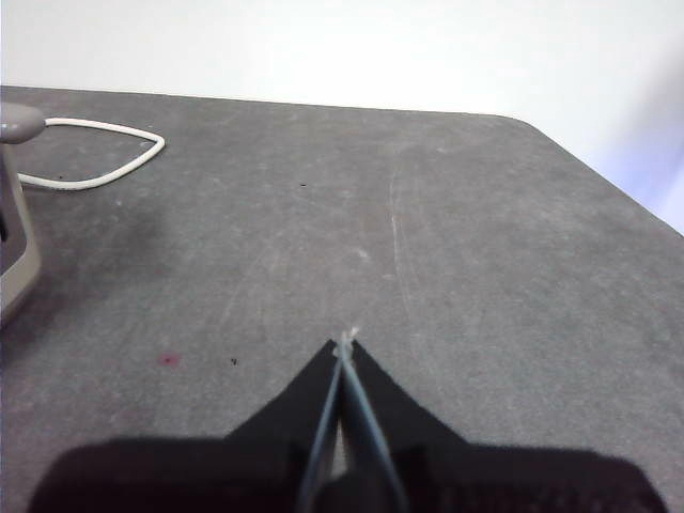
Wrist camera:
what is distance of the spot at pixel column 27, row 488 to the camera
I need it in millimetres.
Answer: 206 millimetres, roughly.
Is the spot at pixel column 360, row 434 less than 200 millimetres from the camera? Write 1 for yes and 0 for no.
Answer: 1
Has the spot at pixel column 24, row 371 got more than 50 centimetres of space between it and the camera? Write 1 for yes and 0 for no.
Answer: 0
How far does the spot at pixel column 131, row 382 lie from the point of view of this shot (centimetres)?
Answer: The depth is 26.0 centimetres.
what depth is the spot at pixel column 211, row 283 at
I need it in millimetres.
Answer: Its depth is about 338 millimetres.
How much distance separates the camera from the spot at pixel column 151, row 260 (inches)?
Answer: It's about 13.9 inches away.
